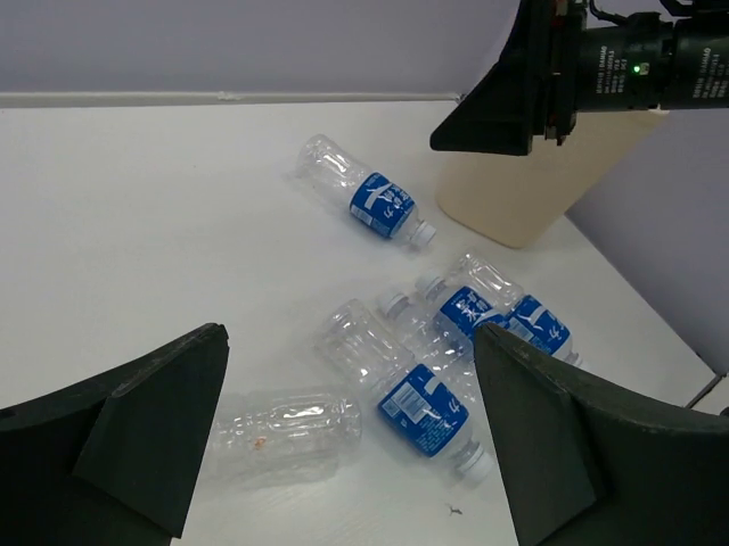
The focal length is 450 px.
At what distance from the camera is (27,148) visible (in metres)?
0.493

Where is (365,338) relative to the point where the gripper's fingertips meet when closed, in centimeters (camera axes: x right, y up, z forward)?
(0.3, -4.8, 33.5)

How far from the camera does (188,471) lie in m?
0.117

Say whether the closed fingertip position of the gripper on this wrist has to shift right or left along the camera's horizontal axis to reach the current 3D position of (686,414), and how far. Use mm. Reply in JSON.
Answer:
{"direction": "right", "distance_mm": 56}

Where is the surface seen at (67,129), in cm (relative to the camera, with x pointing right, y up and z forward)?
(-36.0, 18.1, 53.0)

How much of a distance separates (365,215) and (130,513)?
50.6 centimetres

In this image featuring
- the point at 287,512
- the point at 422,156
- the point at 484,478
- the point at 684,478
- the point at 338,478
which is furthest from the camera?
the point at 422,156

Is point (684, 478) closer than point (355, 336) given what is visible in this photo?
Yes

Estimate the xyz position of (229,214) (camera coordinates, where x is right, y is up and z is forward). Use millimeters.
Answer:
(-166, 78, 533)

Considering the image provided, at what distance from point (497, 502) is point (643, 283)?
1.764 ft

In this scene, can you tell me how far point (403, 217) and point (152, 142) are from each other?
13.19 inches

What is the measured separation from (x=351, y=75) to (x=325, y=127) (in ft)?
0.563

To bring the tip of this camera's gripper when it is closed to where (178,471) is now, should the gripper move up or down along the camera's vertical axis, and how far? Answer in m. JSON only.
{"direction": "down", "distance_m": 0.032}

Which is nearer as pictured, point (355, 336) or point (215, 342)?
point (215, 342)

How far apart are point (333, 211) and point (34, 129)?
0.362m

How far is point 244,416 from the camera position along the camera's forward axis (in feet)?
1.299

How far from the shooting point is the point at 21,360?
36.2 cm

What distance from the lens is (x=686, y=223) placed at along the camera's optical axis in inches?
27.75

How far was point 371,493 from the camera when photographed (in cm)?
39.5

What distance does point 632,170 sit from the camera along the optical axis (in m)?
0.750

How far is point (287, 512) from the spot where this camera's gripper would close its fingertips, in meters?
0.282

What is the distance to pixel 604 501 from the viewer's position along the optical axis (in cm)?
6.8

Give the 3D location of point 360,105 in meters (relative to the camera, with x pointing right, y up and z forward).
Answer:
(-0.013, 0.310, 0.790)

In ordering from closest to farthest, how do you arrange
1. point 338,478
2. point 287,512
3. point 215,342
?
point 215,342 < point 287,512 < point 338,478

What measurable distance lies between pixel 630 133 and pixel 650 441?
0.571m

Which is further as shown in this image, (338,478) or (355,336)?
(355,336)

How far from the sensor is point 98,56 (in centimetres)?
58.5
